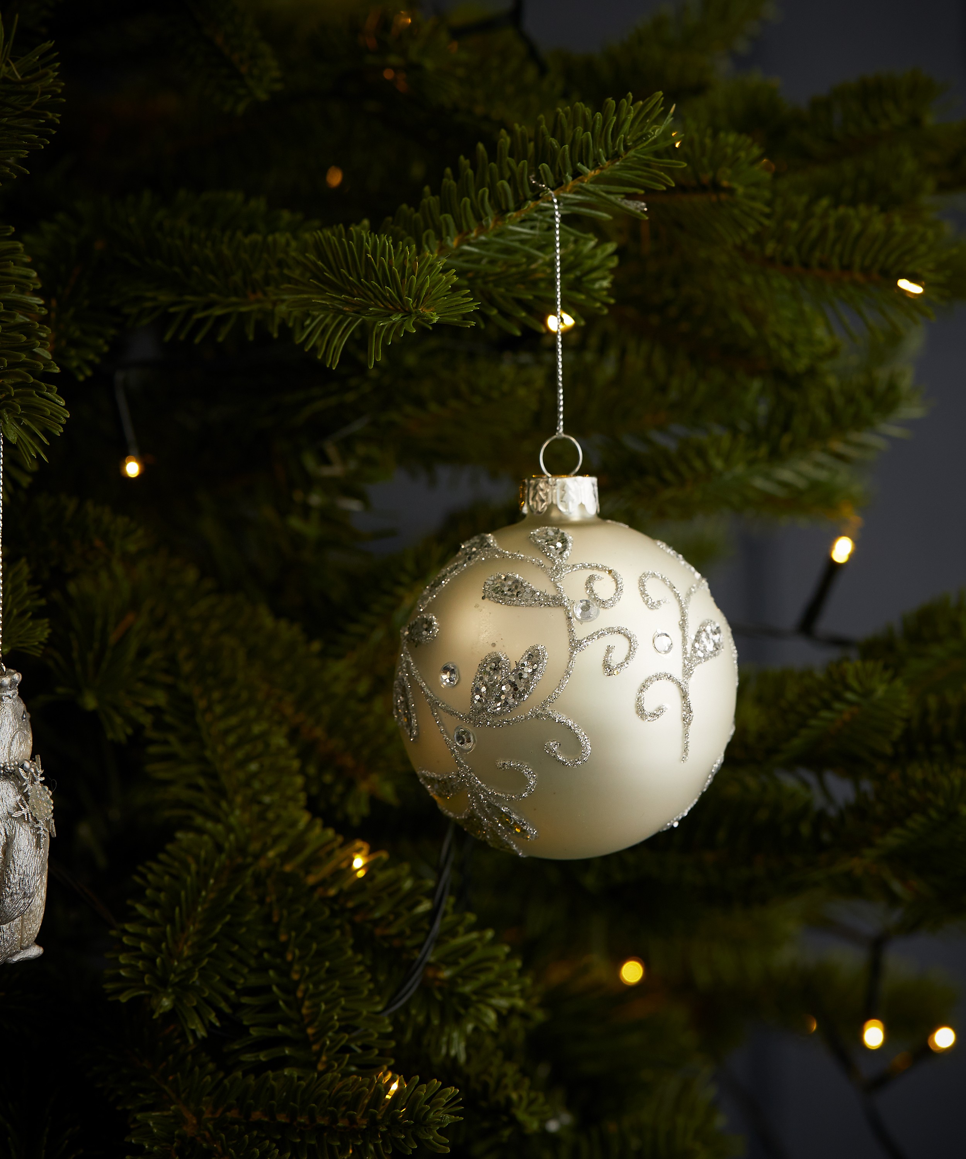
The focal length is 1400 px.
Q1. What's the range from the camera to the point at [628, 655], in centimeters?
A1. 32.1 cm

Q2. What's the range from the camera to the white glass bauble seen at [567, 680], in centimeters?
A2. 31.8 cm

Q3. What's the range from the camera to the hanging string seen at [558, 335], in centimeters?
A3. 32.5 cm

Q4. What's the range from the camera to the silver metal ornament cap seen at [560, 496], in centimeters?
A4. 34.6 cm

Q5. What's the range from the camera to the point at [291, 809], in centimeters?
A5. 36.0 cm

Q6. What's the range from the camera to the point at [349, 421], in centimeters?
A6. 42.8 cm

